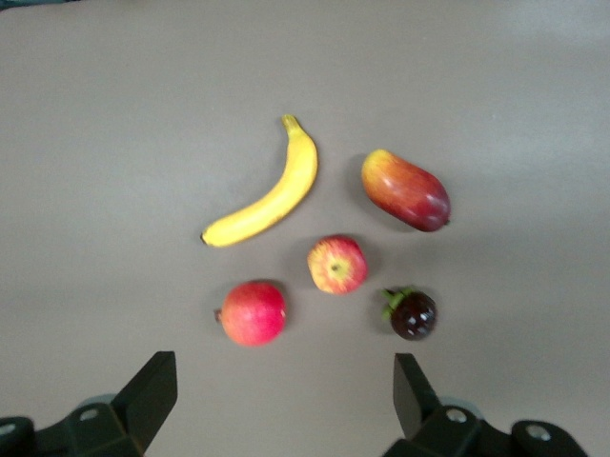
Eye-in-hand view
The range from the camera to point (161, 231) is 48.7cm.
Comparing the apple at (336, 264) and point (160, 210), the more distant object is point (160, 210).
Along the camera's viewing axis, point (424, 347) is 49.6cm out.
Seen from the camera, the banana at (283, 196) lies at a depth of 44.2cm.
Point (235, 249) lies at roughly 48.7cm from the camera.
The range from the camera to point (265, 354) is 50.4cm.
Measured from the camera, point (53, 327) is 50.8cm away.
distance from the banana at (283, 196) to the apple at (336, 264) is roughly 10.3cm
